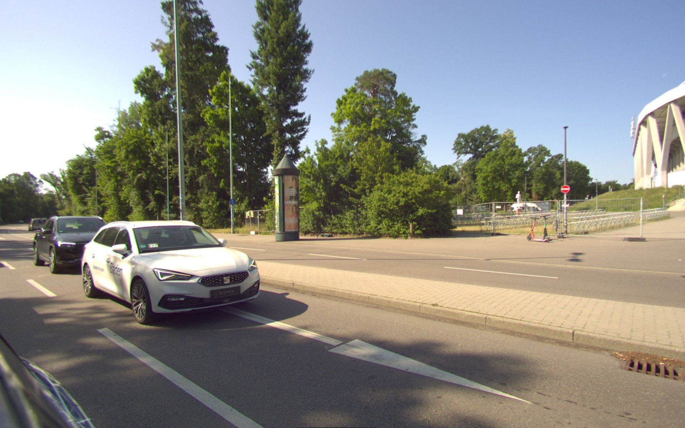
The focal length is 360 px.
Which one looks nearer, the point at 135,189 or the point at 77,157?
the point at 135,189

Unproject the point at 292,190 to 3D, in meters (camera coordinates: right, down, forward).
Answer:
(-2.78, -1.36, 22.05)

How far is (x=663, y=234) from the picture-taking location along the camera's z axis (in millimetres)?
19146

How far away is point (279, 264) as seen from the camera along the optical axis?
35.2 ft

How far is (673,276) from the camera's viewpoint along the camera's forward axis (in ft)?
29.9

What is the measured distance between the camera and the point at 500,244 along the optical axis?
17443 millimetres

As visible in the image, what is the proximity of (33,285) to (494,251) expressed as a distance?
15.2 meters

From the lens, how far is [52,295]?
7064 millimetres

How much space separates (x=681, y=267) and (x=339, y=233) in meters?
17.6

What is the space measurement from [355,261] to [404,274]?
298 cm

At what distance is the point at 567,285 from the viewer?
25.6 feet

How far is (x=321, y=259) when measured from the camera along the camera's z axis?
13.3m

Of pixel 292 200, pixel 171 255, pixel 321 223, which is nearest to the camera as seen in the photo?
pixel 171 255

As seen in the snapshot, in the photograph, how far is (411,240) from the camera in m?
20.4

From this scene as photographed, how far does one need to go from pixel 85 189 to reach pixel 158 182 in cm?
4703

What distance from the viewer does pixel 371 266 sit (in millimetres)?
11088

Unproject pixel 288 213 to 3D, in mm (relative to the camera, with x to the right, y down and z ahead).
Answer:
(-3020, 36, 21945)

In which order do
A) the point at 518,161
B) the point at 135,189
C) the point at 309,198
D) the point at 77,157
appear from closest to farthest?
the point at 309,198, the point at 135,189, the point at 518,161, the point at 77,157

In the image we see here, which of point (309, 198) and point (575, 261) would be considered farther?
point (309, 198)

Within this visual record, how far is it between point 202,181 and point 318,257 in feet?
93.3

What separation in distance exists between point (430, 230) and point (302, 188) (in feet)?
32.1

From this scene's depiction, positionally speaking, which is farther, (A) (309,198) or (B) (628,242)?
(A) (309,198)

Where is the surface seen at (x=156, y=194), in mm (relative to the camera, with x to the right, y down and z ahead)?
(-22765, -2185, 44707)
